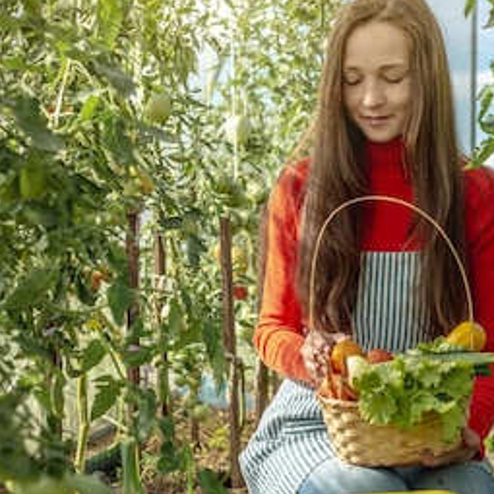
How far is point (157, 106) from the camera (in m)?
1.929
